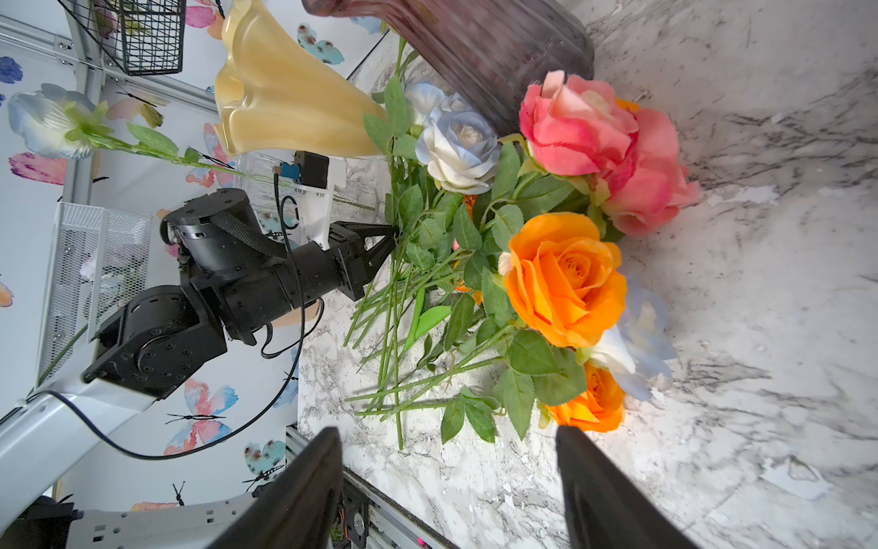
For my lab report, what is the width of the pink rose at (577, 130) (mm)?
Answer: approximately 70mm
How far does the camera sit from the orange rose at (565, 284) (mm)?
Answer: approximately 173mm
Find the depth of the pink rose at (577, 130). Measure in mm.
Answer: approximately 184mm
